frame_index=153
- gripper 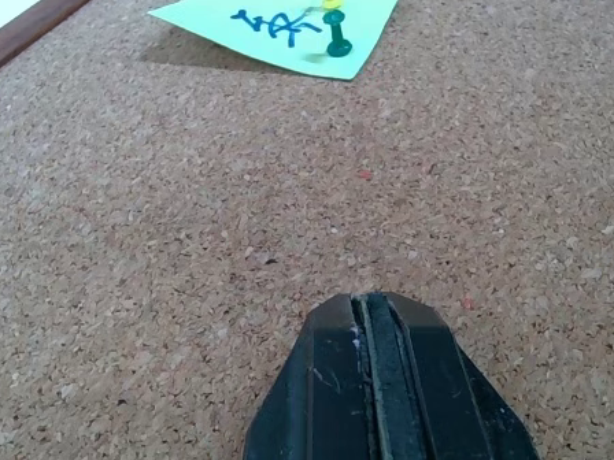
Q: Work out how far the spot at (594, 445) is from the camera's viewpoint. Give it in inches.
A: 3.4 inches
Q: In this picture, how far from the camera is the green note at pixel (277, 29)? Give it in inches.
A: 7.4 inches
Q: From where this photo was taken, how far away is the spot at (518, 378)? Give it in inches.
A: 3.8 inches
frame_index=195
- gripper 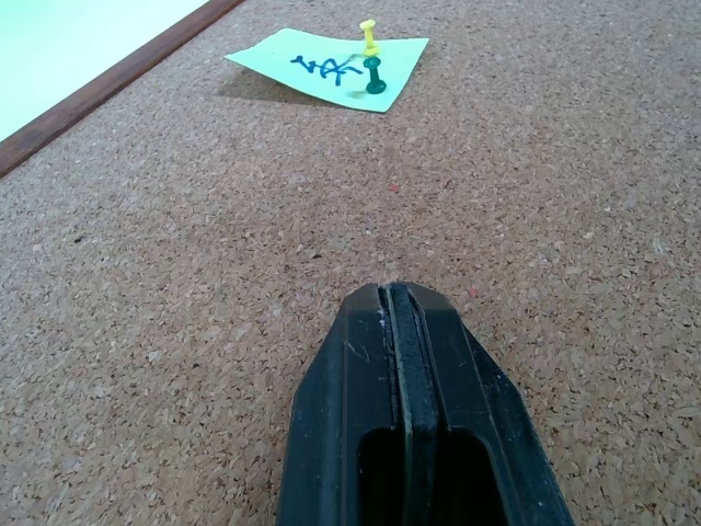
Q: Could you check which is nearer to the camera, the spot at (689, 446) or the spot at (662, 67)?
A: the spot at (689, 446)
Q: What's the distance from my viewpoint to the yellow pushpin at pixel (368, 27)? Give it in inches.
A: 7.3 inches
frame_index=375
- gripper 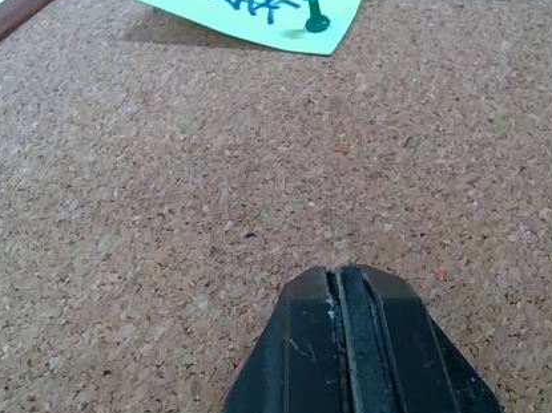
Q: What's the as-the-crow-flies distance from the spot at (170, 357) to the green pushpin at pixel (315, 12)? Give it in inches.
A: 5.0 inches
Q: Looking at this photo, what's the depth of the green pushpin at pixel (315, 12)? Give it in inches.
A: 7.1 inches
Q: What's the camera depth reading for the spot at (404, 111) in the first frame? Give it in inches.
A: 6.0 inches
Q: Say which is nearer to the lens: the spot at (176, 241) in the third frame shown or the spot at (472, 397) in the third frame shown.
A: the spot at (472, 397) in the third frame shown
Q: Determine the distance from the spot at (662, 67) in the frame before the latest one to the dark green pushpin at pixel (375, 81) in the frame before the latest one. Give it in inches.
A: 4.3 inches
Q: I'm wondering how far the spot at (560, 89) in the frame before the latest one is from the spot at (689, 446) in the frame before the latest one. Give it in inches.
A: 5.1 inches
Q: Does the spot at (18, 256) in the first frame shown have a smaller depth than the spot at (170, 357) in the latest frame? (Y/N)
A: N
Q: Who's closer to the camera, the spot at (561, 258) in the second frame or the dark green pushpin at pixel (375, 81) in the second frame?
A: the spot at (561, 258) in the second frame
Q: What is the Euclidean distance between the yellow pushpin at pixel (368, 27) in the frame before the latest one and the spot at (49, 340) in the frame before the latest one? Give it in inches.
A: 6.7 inches
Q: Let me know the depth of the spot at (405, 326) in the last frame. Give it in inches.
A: 2.9 inches
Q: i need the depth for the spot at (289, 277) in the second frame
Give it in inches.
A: 4.7 inches
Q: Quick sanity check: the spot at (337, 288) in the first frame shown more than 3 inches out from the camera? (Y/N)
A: Y
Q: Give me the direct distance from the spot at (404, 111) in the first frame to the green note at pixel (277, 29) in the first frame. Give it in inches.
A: 2.5 inches
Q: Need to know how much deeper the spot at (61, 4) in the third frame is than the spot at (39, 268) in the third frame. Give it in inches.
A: 3.6 inches
